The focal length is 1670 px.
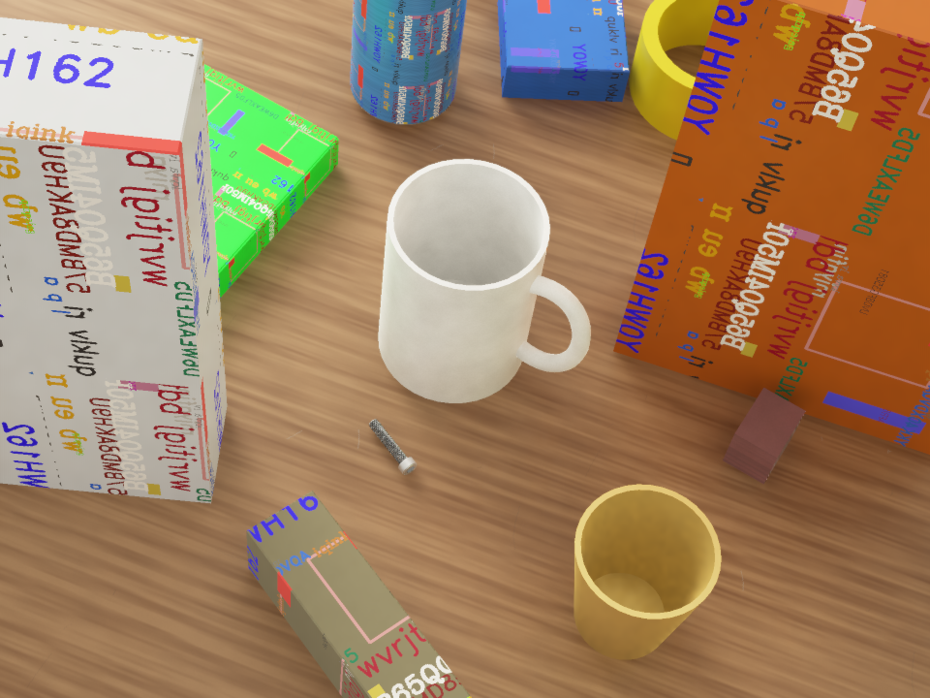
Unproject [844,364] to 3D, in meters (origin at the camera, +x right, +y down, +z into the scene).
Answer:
(0.202, 0.008, 0.888)

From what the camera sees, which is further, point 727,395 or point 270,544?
point 727,395

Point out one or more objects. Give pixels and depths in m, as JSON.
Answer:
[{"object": "mug", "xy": [470, 247], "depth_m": 0.934}, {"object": "box", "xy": [563, 49], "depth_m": 1.030}]

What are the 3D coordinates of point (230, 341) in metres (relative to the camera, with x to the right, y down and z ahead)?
(-0.131, -0.004, 0.931)

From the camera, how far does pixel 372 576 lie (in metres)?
0.81

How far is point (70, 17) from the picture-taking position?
1.05m

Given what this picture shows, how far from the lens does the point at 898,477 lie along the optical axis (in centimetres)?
92.1

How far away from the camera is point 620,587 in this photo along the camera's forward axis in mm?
866

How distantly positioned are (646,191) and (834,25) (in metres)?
0.32

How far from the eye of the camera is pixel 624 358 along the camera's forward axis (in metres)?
0.95

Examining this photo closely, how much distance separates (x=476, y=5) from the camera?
1.08m

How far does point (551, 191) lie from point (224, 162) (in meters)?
0.20

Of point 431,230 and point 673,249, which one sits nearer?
point 673,249

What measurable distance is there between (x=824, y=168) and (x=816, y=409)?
19.8 cm

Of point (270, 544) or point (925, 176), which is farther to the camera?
point (270, 544)

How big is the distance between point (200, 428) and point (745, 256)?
0.938 feet

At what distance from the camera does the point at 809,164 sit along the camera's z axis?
0.78 m

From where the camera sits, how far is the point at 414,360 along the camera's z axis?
897 mm
